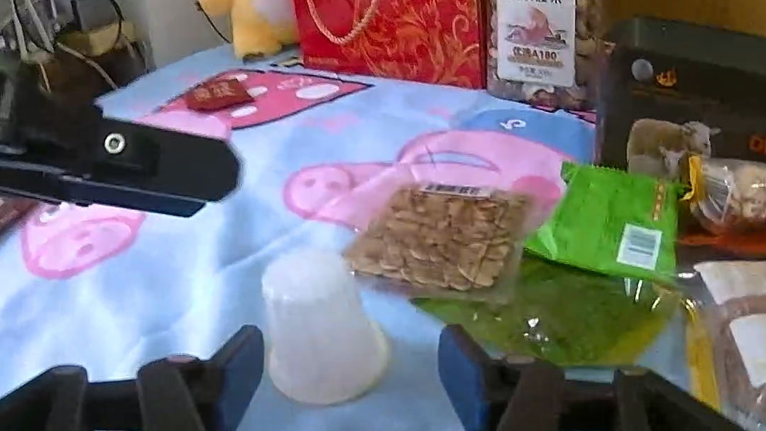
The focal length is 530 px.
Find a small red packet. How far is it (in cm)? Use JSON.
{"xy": [219, 95], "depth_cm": 47.5}
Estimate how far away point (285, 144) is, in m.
0.363
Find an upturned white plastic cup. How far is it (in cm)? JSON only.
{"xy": [324, 327], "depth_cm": 15.8}
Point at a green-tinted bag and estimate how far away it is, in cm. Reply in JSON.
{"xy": [560, 317], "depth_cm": 17.5}
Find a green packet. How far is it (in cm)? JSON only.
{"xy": [610, 218], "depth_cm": 21.5}
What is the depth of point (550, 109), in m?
0.381
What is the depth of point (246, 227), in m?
0.273
